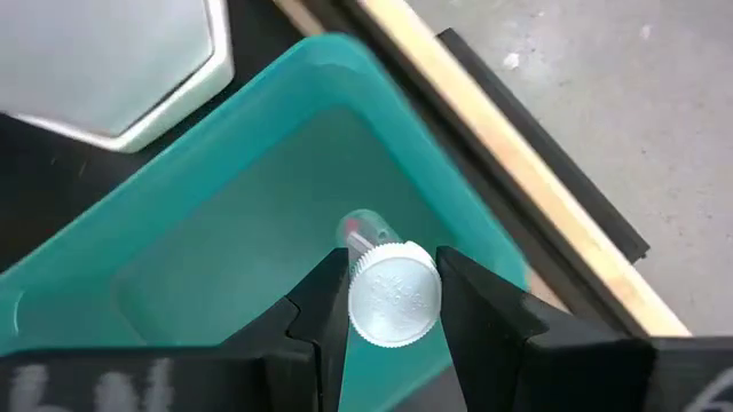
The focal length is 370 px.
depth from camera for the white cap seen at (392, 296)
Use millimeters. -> 97mm.
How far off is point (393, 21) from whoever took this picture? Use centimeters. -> 17.3cm.
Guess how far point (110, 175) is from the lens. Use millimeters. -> 193mm.
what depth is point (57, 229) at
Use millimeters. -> 194mm.
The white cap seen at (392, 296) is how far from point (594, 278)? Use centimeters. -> 13.6cm.
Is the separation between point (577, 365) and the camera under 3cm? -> No.
